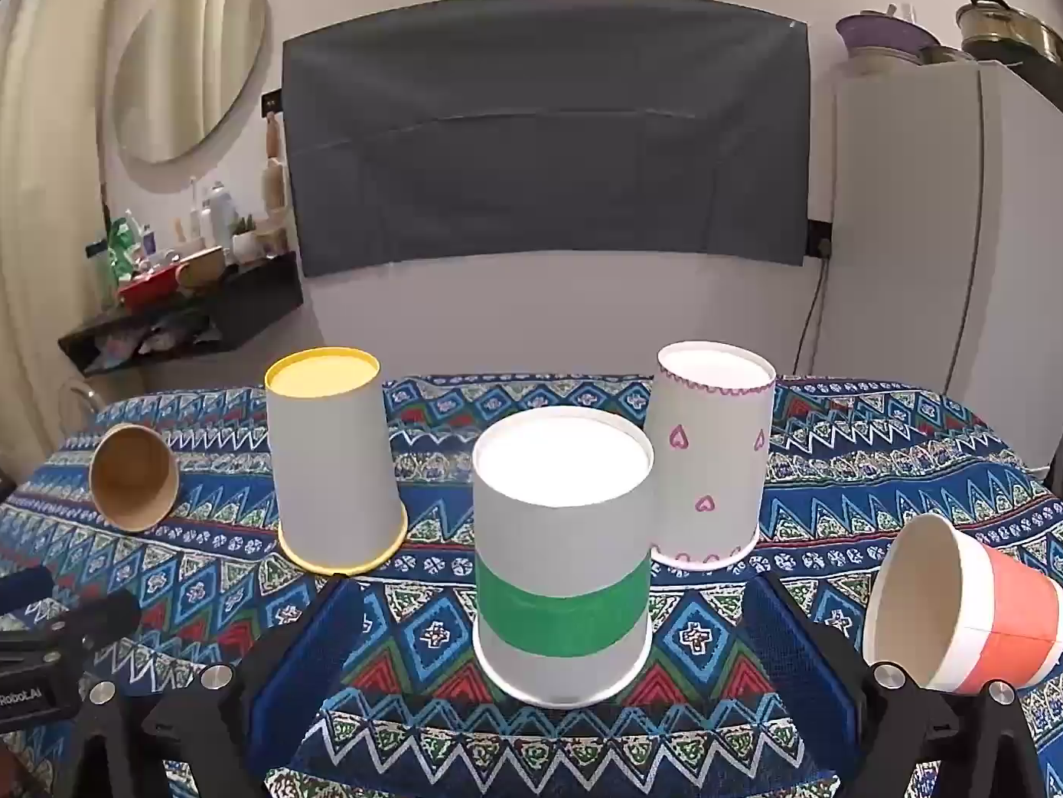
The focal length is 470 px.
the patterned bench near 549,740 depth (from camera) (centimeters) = 14.3
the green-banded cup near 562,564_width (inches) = 2.1
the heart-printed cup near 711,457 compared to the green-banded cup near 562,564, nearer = green-banded cup
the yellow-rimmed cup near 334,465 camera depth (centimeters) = 18.5
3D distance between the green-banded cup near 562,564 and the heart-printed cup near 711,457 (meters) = 0.093
